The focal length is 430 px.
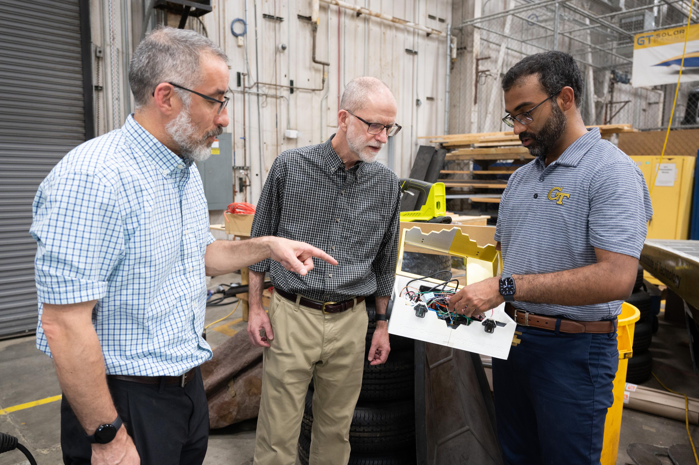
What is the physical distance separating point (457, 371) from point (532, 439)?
0.49 meters

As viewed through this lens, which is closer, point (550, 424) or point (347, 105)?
point (550, 424)

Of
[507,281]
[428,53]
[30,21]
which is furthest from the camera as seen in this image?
[428,53]

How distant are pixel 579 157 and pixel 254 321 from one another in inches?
60.4

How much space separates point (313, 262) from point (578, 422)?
1.16m

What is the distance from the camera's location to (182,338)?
1.28 metres

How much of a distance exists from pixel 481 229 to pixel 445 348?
76cm

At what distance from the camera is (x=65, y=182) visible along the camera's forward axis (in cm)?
101

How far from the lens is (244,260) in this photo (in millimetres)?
1587

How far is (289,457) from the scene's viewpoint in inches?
76.5

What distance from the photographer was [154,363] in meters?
1.20

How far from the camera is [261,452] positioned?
196 cm

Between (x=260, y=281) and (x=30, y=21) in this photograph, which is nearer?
(x=260, y=281)

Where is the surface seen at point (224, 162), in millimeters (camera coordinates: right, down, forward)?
(-1792, -1002, 6156)

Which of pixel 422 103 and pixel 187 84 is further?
pixel 422 103

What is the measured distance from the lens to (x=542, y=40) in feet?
35.7

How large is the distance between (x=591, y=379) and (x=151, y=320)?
1512 mm

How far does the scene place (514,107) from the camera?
1.72m

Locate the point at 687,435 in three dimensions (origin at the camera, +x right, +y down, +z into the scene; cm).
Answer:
(237, 142, 301)

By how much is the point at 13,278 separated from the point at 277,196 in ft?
13.6

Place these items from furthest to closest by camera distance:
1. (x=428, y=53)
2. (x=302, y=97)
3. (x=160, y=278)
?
(x=428, y=53), (x=302, y=97), (x=160, y=278)

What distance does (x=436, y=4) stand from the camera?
8.78 meters

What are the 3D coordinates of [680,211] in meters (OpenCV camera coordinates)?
(5.12, -0.32, 6.64)
